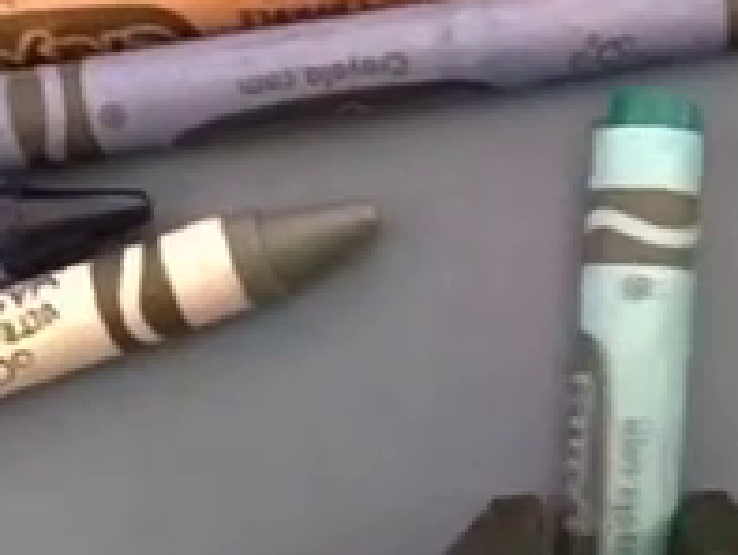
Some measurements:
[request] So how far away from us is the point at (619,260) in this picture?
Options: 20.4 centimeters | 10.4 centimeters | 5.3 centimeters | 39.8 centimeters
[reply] 10.4 centimeters
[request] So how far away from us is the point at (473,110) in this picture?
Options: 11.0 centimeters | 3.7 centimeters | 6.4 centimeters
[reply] 11.0 centimeters
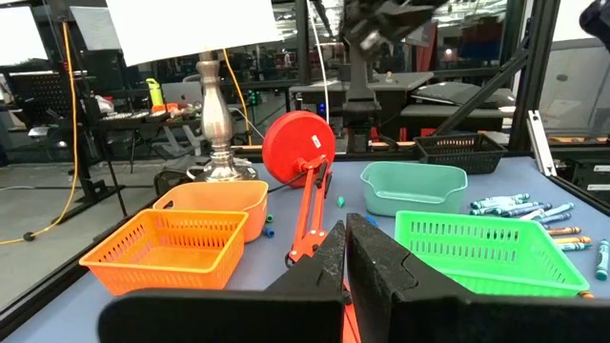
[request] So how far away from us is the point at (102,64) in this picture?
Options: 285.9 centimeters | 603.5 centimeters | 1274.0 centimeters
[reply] 285.9 centimeters
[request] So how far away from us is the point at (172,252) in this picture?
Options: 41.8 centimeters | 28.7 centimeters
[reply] 41.8 centimeters
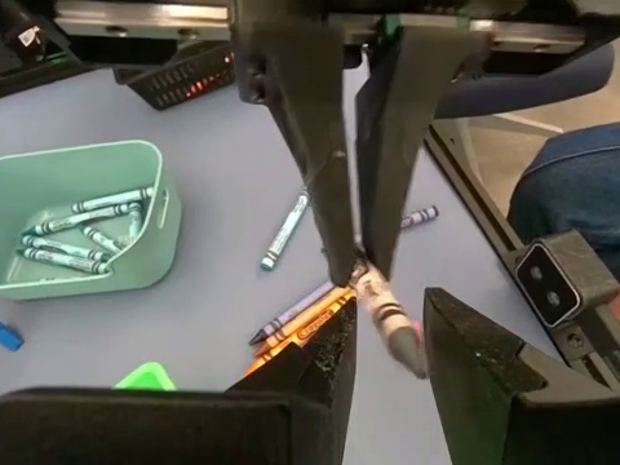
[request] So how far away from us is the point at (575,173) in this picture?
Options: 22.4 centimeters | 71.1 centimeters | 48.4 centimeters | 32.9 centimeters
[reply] 48.4 centimeters
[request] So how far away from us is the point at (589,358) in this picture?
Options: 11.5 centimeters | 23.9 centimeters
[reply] 23.9 centimeters
